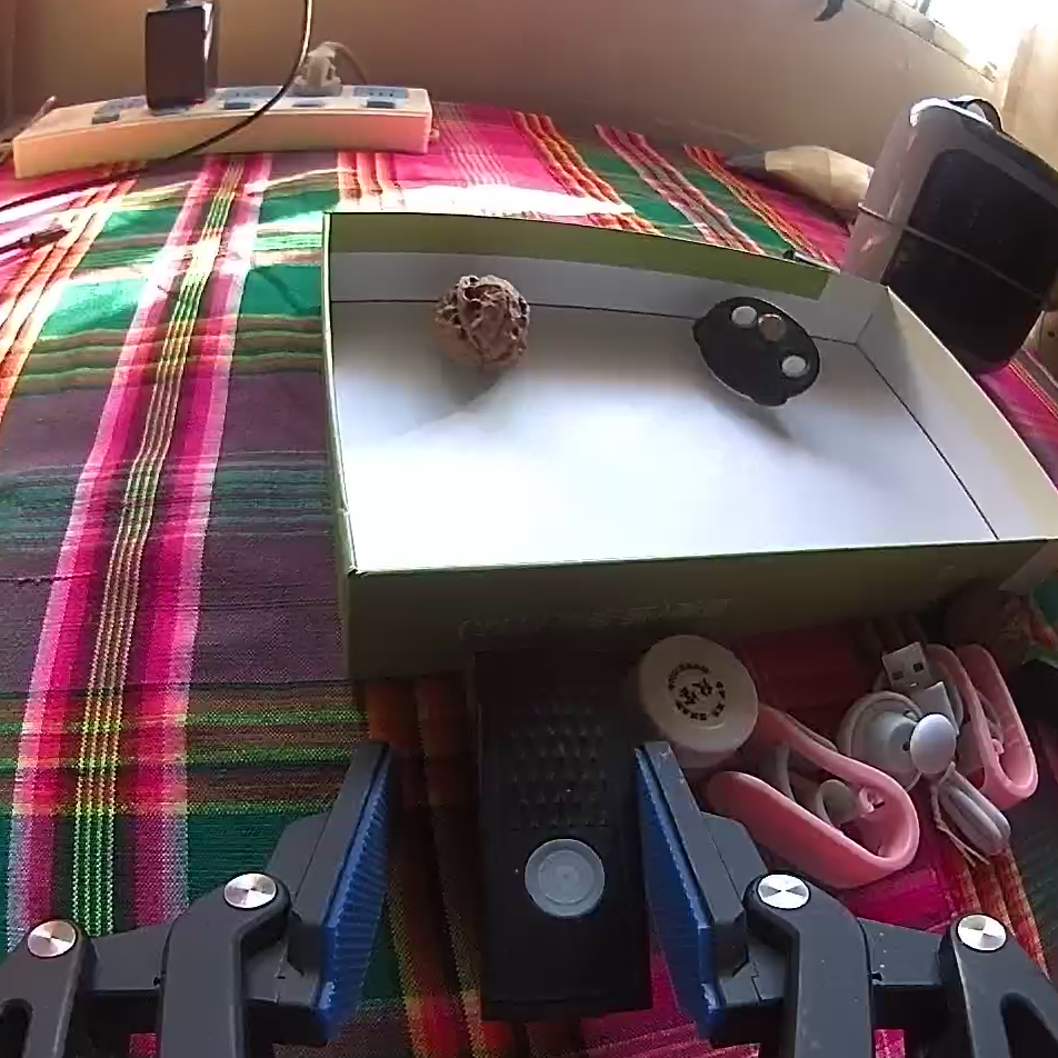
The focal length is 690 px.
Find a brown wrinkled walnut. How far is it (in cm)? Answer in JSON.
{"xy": [482, 316], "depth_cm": 18.6}
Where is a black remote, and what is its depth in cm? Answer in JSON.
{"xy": [562, 892], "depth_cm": 10.1}
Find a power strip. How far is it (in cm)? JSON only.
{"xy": [371, 116], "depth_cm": 31.0}
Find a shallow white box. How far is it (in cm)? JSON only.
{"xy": [599, 487], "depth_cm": 18.5}
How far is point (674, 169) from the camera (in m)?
0.413
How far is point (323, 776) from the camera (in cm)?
12.5
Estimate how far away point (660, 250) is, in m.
0.225
